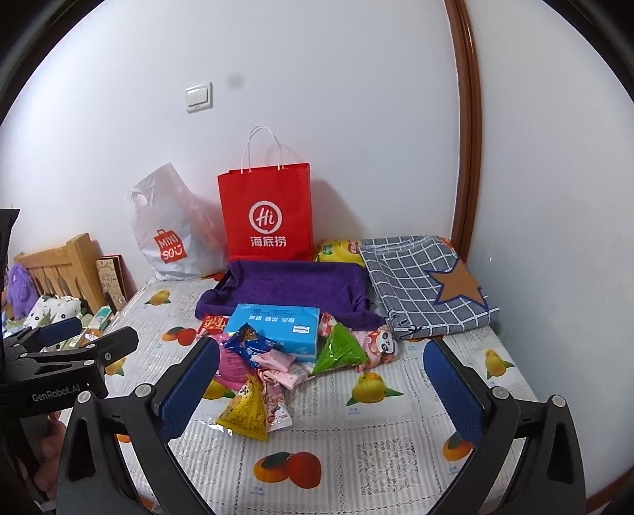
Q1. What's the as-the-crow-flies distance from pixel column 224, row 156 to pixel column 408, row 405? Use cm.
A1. That's roughly 73.6 cm.

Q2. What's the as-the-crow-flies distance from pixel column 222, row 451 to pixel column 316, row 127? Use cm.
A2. That's roughly 72.8 cm.

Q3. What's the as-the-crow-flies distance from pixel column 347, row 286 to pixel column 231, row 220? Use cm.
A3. That's roughly 33.5 cm.

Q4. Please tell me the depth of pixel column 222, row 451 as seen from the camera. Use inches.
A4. Roughly 9.2 in from the viewpoint.

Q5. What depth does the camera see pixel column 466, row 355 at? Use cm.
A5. That's 36.8 cm.

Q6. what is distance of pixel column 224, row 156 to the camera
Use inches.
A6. It's roughly 24.1 in from the lens.

